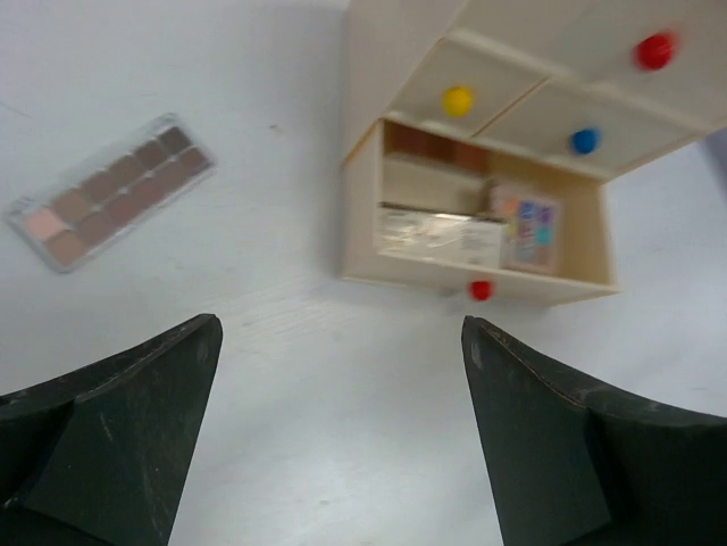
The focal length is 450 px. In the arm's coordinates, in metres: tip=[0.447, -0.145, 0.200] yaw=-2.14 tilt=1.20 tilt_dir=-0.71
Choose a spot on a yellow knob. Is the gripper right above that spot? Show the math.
Yellow knob: at (458, 101)
Going straight down, the gripper lands at: (266, 371)
Offset right in the picture ≈ 0.100 m
Offset up in the picture ≈ 0.167 m
Picture right, in the arm's axes = (cos(yaw), sin(yaw)) = (cos(-2.14), sin(-2.14)) = (-0.539, -0.842)
Picture up, in the arm's axes = (-sin(yaw), cos(yaw)) = (0.842, -0.539)
Move = offset right · picture right + offset up · picture up = 0.100 · (-0.539, -0.842) + 0.167 · (0.842, -0.539) = (0.087, -0.174) m
New position = tip + move = (0.447, -0.145) + (0.087, -0.174) = (0.534, -0.319) m
Distance to move = √(0.087² + (-0.174)²) = 0.195 m
Lined up (within 0.02 m)? 0.195 ≥ 0.02, so no
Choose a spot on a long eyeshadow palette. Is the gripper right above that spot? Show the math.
Long eyeshadow palette: at (105, 198)
Going straight down, the gripper lands at: (266, 371)
Offset right in the picture ≈ -0.119 m
Offset up in the picture ≈ 0.113 m
Picture right, in the arm's axes = (cos(yaw), sin(yaw)) = (cos(-2.14), sin(-2.14)) = (-0.539, -0.842)
Picture up, in the arm's axes = (-sin(yaw), cos(yaw)) = (0.842, -0.539)
Move = offset right · picture right + offset up · picture up = -0.119 · (-0.539, -0.842) + 0.113 · (0.842, -0.539) = (0.159, 0.039) m
New position = tip + move = (0.447, -0.145) + (0.159, 0.039) = (0.606, -0.106) m
Distance to move = √(0.159² + 0.039²) = 0.164 m
Lined up (within 0.02 m)? 0.164 ≥ 0.02, so no
